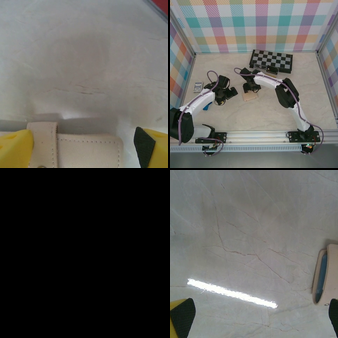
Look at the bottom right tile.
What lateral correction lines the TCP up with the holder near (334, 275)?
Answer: right by 94 millimeters
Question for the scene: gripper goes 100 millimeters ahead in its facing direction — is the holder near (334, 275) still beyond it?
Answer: no
